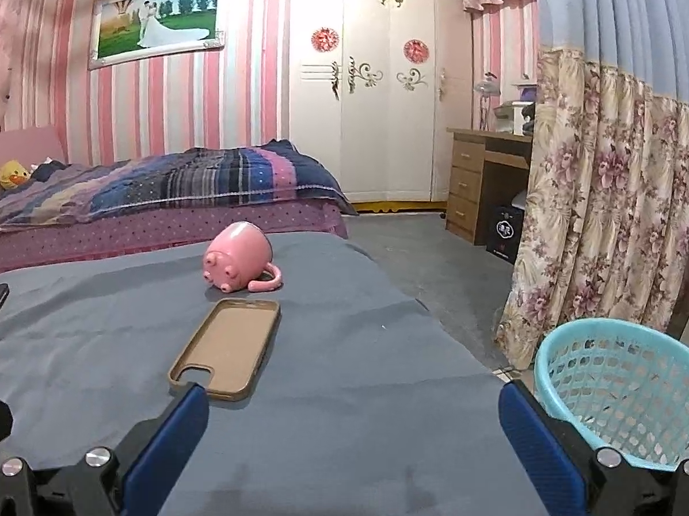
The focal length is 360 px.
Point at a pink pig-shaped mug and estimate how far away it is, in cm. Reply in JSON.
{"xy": [240, 253], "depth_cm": 41.2}
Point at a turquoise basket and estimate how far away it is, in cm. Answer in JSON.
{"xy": [636, 393], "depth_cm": 33.4}
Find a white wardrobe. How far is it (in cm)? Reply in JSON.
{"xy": [374, 102], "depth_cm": 252.1}
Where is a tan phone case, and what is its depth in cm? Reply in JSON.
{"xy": [230, 341], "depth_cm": 32.5}
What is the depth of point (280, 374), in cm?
29.1
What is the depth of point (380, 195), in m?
2.842
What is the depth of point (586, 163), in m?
0.728
